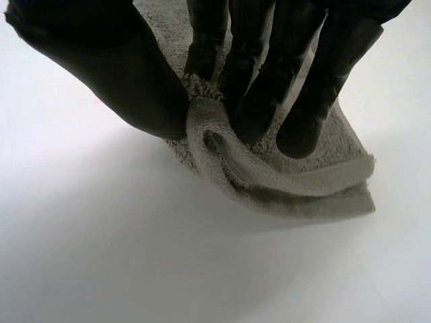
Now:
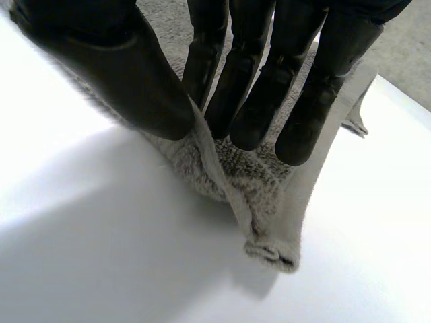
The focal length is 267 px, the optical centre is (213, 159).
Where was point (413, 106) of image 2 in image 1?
out of view
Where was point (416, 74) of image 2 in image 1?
out of view
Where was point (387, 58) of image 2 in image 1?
out of view
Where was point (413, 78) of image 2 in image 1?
out of view
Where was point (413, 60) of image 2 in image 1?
out of view
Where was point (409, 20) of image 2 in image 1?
out of view
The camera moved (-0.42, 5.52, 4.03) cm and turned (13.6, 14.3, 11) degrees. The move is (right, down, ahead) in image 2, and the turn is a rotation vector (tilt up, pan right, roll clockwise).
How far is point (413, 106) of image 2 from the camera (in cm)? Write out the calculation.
In image 1: out of view, so can't triangulate
Depth by eye ≈ 52.3 cm
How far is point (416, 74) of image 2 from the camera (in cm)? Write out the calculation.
In image 1: out of view, so can't triangulate
Depth by eye ≈ 53.4 cm
